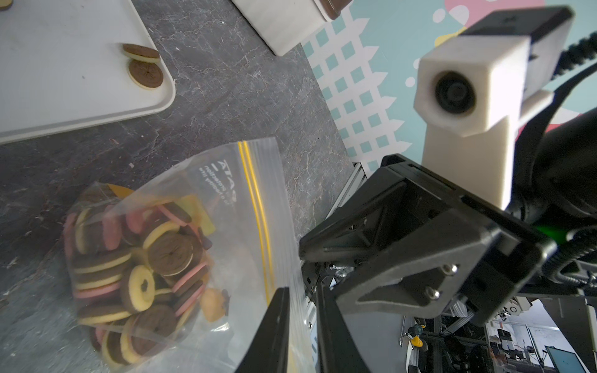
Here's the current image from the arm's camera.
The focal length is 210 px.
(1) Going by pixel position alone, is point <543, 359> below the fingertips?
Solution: Yes.
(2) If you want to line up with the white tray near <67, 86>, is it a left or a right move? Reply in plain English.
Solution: With respect to the fingers, the white tray near <67, 86> is located on the left.
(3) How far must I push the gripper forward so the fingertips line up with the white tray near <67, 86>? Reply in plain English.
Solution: The gripper's remaining advance to be level with the white tray near <67, 86> is 13.5 cm.
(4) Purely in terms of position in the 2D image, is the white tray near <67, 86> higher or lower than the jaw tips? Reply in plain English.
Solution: The white tray near <67, 86> is higher in the 2D image.
